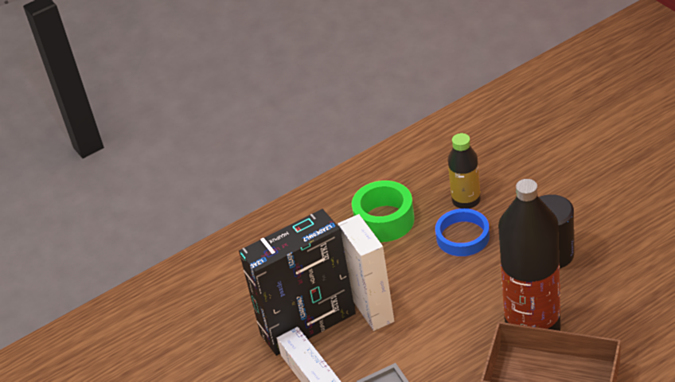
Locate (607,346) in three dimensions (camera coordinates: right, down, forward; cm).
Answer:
(41.2, 23.7, 201.4)

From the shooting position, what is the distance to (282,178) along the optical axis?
351.0cm

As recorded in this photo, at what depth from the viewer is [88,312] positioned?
2.261 m

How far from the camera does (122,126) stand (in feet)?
12.330

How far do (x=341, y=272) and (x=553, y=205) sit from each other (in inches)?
14.30

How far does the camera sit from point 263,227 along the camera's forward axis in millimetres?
2358

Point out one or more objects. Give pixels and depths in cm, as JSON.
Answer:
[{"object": "bottle", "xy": [463, 173], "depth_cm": 226.6}, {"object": "box", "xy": [298, 278], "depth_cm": 205.9}]

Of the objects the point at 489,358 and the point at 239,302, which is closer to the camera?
the point at 489,358

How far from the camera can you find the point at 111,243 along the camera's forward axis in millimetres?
3412

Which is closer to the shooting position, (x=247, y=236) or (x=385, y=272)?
(x=385, y=272)

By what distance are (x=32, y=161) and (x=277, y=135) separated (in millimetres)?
695

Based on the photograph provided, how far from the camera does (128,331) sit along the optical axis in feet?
7.274

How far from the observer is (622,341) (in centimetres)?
206.7

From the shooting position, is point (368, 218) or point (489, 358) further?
point (368, 218)

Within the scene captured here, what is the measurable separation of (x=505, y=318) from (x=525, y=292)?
10.8 centimetres

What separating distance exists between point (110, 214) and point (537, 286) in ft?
5.790

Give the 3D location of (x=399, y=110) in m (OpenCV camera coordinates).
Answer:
(0.173, -0.223, 3.653)

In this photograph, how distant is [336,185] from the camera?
7.916 feet
